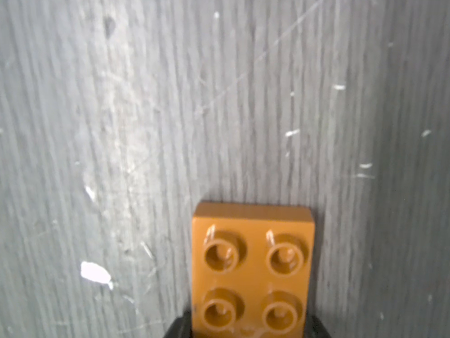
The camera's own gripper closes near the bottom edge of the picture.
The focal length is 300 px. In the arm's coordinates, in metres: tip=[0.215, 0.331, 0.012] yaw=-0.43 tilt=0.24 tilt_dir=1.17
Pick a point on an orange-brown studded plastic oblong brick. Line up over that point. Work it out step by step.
Orange-brown studded plastic oblong brick: pixel (252, 260)
Going straight down, the gripper lands at: (258, 329)
Gap right in the image ≈ -0.002 m
Gap up in the image ≈ 0.029 m
Image right, in the arm's axes = (cos(yaw), sin(yaw)) = (cos(-0.43), sin(-0.43)) = (0.909, -0.417)
Image up, in the arm's axes = (-sin(yaw), cos(yaw)) = (0.417, 0.909)
Move = gap right * image right + gap up * image up = -0.002 * (0.909, -0.417) + 0.029 * (0.417, 0.909) = (0.010, 0.027) m
Goal = tip + move = (0.215, 0.331) + (0.010, 0.027) = (0.225, 0.358) m
Length of the move = sqrt(0.010^2 + 0.027^2) = 0.029 m
Lined up already (within 0.02 m)? 0.029 >= 0.02, so no
